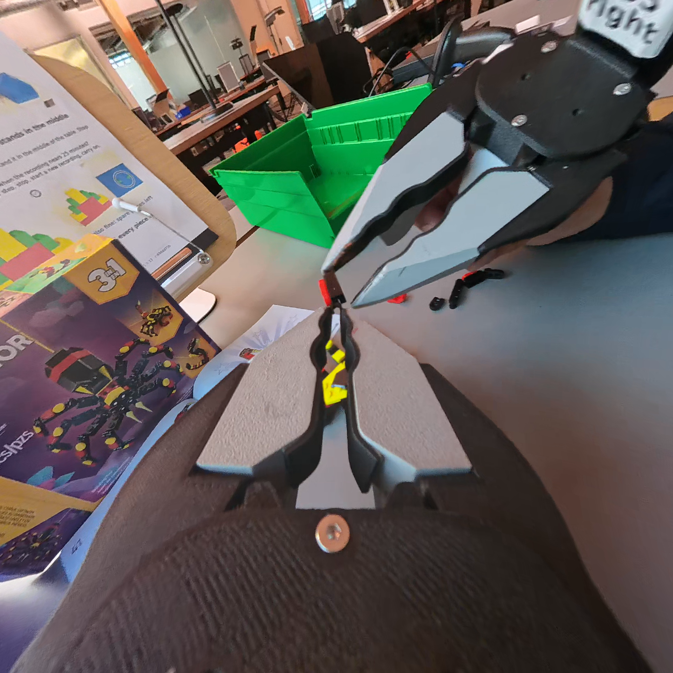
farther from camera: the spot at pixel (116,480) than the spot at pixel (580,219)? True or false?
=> true
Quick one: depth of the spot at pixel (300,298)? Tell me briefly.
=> 316 millimeters from the camera.
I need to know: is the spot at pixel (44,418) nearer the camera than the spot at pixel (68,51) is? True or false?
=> true
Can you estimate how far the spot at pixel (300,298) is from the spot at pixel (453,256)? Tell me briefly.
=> 207 millimeters
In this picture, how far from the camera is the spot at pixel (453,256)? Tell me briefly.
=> Looks like 133 millimeters.
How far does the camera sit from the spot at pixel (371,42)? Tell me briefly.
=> About 2706 millimeters from the camera.
